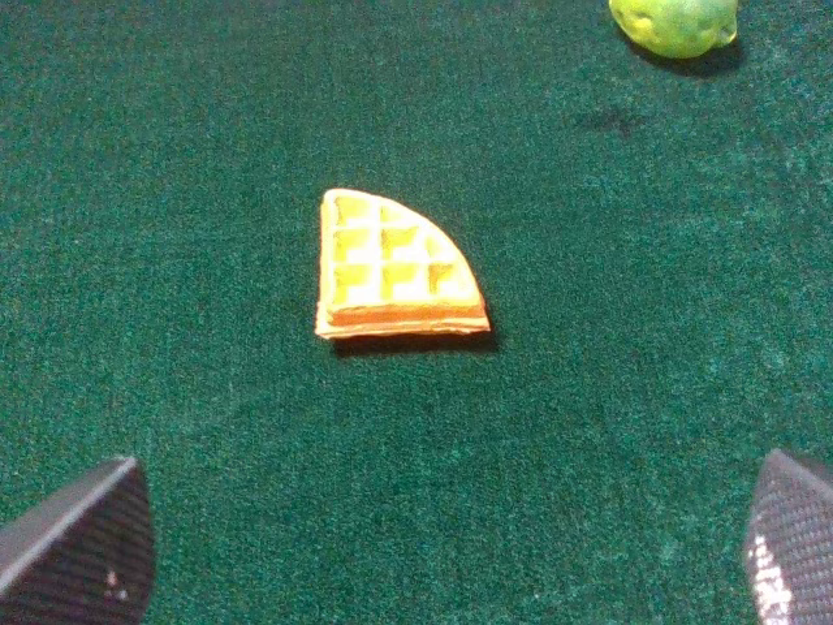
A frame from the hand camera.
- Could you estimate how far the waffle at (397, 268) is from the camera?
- 39.6 centimeters
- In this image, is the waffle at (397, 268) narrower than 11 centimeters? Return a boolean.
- true
